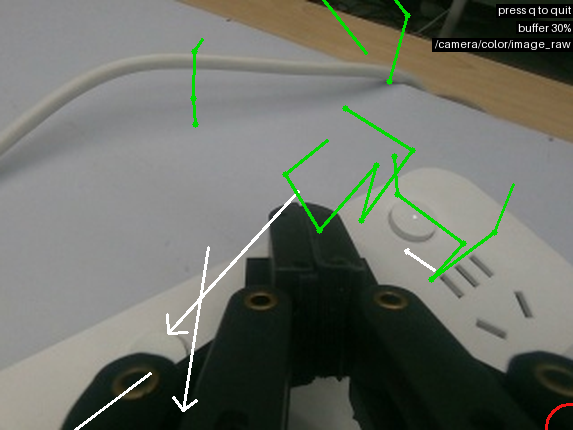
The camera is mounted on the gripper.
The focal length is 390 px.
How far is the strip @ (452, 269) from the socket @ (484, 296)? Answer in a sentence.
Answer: The segment joining the strip @ (452, 269) and the socket @ (484, 296) has a length of 0.4 in.
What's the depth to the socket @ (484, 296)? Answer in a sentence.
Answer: The socket @ (484, 296) lies at roughly 4.3 in from the camera.
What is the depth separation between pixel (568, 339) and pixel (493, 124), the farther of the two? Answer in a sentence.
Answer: Subtracting the depth of pixel (568, 339) from that of pixel (493, 124) gives 4.1 in.
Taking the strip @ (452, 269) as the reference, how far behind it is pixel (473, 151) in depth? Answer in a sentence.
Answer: Subtracting the depth of the strip @ (452, 269) from that of pixel (473, 151) gives 3.2 in.
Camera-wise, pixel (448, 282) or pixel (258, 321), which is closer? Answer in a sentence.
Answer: Of pixel (258, 321) and pixel (448, 282), the one nearer the lens is pixel (258, 321).
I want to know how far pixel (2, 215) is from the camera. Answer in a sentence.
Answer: The scene depth at pixel (2, 215) is 5.6 in.
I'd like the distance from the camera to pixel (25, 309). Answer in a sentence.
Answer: The camera is separated from pixel (25, 309) by 4.8 in.
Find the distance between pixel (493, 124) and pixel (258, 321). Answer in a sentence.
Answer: Pixel (258, 321) lies at a distance from pixel (493, 124) of about 7.6 in.
